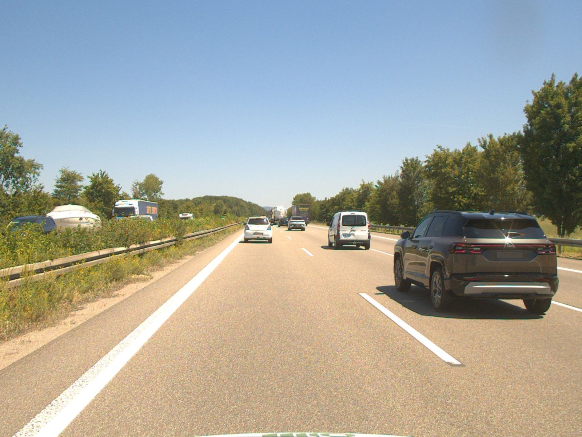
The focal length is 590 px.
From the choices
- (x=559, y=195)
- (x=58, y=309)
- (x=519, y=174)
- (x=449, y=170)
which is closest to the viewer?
(x=58, y=309)

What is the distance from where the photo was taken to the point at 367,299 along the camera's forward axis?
36.7ft

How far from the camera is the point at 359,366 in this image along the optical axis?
6214 millimetres

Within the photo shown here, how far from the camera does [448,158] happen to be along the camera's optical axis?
55753mm

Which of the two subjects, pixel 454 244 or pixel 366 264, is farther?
pixel 366 264

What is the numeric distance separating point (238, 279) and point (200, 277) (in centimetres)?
101

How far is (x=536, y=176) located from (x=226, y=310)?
3239cm

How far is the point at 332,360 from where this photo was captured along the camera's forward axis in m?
6.40

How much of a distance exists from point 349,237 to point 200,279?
47.5 ft

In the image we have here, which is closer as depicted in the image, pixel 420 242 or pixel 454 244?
pixel 454 244

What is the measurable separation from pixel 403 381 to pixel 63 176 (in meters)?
80.5

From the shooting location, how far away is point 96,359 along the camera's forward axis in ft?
20.4

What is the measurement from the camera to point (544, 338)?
7725 millimetres

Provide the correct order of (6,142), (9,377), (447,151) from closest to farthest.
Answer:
1. (9,377)
2. (447,151)
3. (6,142)

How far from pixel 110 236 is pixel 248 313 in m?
6.29

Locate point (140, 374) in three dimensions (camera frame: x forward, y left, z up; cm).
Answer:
(576, 148, -146)

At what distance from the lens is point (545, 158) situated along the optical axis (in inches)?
1444

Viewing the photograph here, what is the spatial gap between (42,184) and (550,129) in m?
56.2

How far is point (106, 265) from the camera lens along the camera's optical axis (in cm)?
1329

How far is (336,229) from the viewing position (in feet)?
97.6

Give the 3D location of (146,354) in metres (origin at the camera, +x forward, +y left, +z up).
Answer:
(6.52, 1.62, -1.45)

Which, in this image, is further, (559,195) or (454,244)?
(559,195)

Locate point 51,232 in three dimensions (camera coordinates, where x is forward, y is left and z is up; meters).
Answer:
(11.75, 4.83, -0.27)
